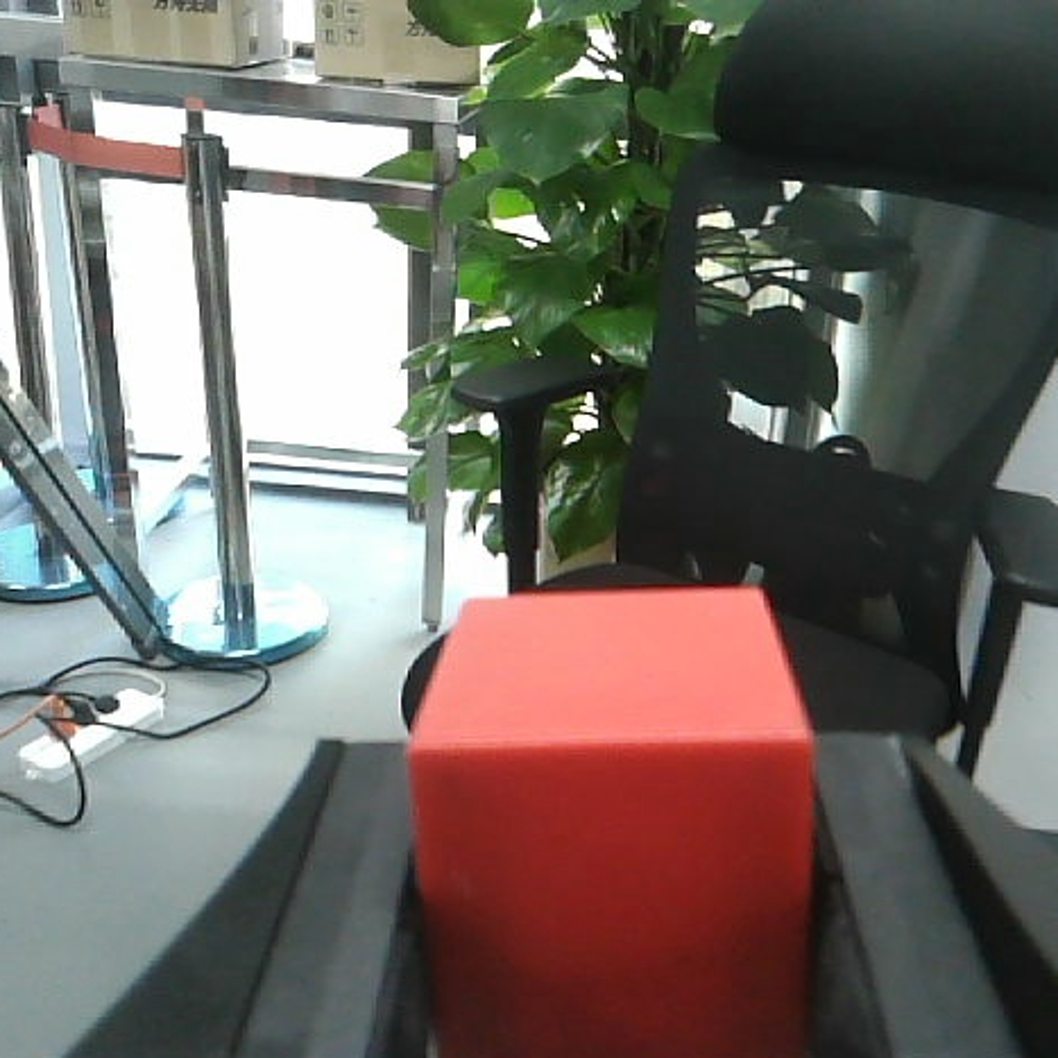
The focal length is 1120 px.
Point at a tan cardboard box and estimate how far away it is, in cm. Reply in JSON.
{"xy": [184, 32], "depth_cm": 171.2}
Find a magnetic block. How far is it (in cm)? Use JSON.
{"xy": [612, 746], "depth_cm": 8.5}
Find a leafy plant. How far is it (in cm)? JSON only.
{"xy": [596, 89], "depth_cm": 161.5}
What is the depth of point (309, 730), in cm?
181.0
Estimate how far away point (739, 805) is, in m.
0.086
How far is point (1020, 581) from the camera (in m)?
0.907
